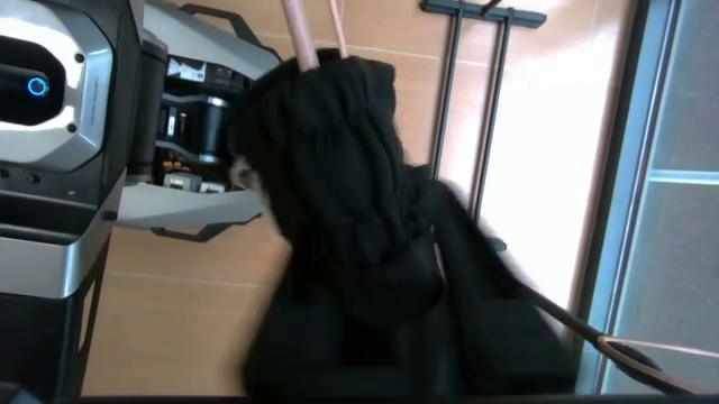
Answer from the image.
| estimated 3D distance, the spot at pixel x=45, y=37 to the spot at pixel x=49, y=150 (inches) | 4 |
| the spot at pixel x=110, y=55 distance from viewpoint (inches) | 13 |
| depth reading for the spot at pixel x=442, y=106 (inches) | 46 |
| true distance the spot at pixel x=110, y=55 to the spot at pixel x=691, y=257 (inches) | 54 |
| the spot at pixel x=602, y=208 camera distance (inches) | 49 |
